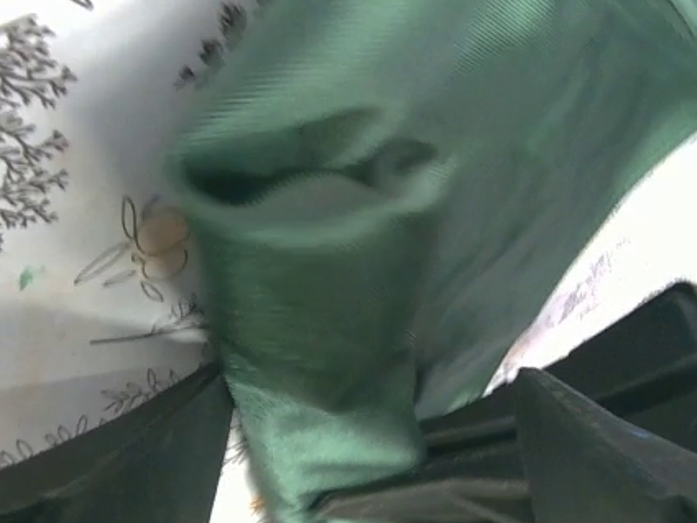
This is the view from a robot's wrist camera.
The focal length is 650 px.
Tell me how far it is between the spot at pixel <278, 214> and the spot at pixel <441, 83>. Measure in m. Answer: The distance of the spot at pixel <278, 214> from the spot at pixel <441, 83> is about 0.038 metres.
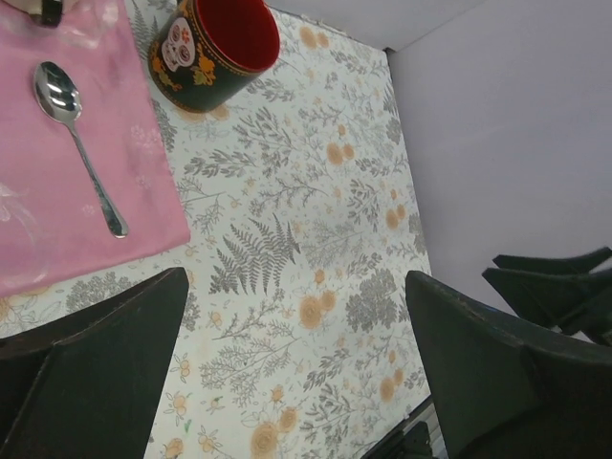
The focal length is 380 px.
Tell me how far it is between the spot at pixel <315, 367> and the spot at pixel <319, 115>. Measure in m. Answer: The distance of the spot at pixel <315, 367> from the spot at pixel <319, 115> is about 0.394 metres.
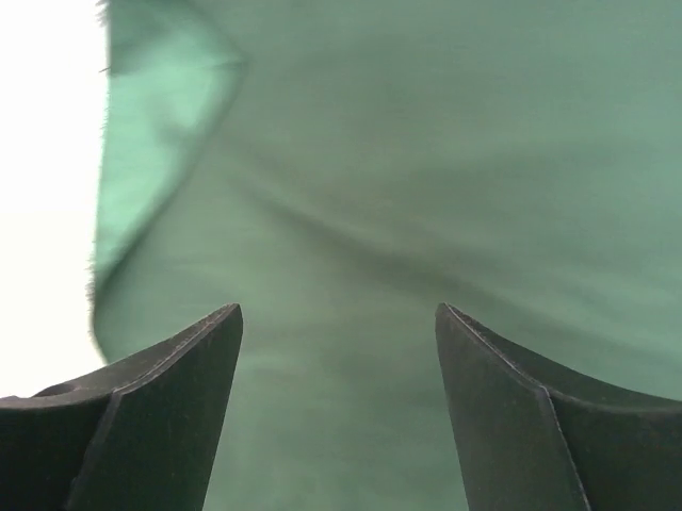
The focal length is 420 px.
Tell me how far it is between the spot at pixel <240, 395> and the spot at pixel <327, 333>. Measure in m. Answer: The distance of the spot at pixel <240, 395> from the spot at pixel <327, 333> is about 0.079 metres.
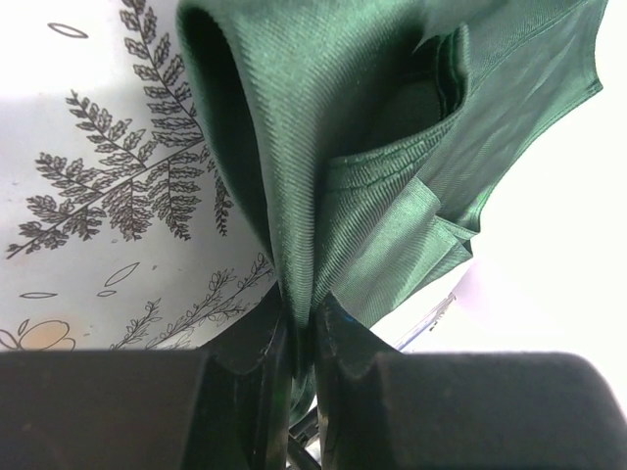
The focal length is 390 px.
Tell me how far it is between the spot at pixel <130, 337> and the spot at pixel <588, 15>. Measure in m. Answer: The distance of the spot at pixel <130, 337> from the spot at pixel <588, 15> is about 0.273 metres.
